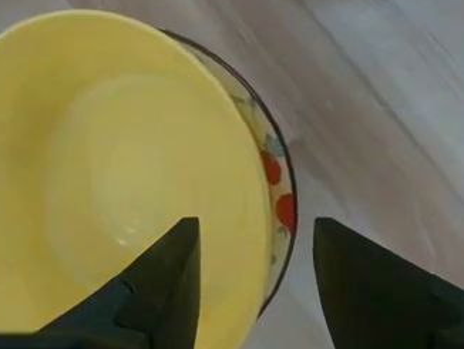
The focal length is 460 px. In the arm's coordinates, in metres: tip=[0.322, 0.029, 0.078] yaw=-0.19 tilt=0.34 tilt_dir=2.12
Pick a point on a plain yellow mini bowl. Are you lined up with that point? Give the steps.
Plain yellow mini bowl: at (91, 146)
Where the gripper would land: (265, 215)
Gap right in the image ~ -0.073 m
Gap up in the image ~ 0.013 m
Image right, in the arm's axes = (cos(yaw), sin(yaw)) = (cos(-0.19), sin(-0.19)) = (0.982, -0.189)
Image up, in the arm's axes = (-sin(yaw), cos(yaw)) = (0.189, 0.982)
Move = gap right * image right + gap up * image up = -0.073 * (0.982, -0.189) + 0.013 * (0.189, 0.982) = (-0.069, 0.027) m
New position = tip + move = (0.322, 0.029) + (-0.069, 0.027) = (0.253, 0.056) m
Length of the move = sqrt((-0.069)**2 + 0.027**2) = 0.074 m
Lined up (within 0.02 m)? 0.074 >= 0.02, so no
